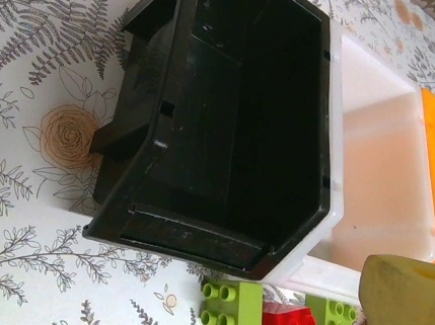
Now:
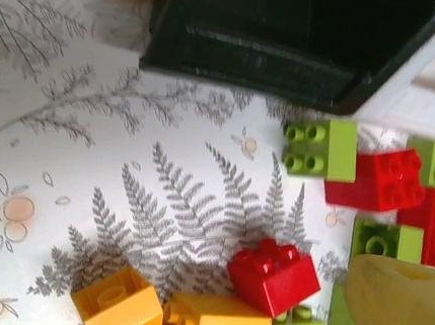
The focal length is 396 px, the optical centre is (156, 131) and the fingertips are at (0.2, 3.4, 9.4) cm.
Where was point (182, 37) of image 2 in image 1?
[123, 216]
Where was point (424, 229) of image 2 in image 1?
out of view
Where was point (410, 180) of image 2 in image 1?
out of view
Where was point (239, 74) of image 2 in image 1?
[168, 244]
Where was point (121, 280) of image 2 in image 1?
out of view
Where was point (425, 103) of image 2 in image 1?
[318, 270]
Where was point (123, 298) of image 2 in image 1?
out of view
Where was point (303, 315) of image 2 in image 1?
out of view
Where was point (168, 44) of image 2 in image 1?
[111, 221]
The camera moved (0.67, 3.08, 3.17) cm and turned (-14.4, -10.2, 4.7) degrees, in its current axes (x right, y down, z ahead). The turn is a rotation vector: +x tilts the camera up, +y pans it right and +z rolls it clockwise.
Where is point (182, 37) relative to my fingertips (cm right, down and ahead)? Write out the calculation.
Same point in image 1: (123, 216)
Lens distortion: small
With the camera's turn undone = (123, 216) rotated by (14.4, 10.2, -4.7) degrees = (197, 115)
Disparity in y = 115 − 37 = 78 px
Pixels from centre = 115 − 131 = -16 px
Depth = (focal length × move down − pixels from centre × move ahead) / disparity = (396 × 3.08 − (-16) × 3.17) / 78 = (1219.68 − (-50.72)) / 78 = 1270.4 / 78 = 16.3 cm
Right of the camera = (x − centre x) × depth / focal length = (182 − 156) × 16.3 / 396 = 1.1 cm
Down from the camera = (y − centre y) × depth / focal length = (37 − 131) × 16.3 / 396 = -3.9 cm
Offset = (right, down, depth) − fingertips = (1.1, -3.9, 16.3) − (0.2, 3.4, 9.4) = (0.9, -7.3, 6.9) cm
Between the fingers? no
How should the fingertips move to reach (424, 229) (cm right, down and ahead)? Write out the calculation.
Same point in image 1: out of view, so can't triangulate
Depth by eye ≈ 24.1 cm
Right of the camera ≈ 16.5 cm
Down from the camera ≈ 6.1 cm
Offset = (right, down, depth) − fingertips = (16.5, 6.1, 24.1) − (0.2, 3.4, 9.4) = (16.3, 2.7, 14.7) cm
Between the fingers? no
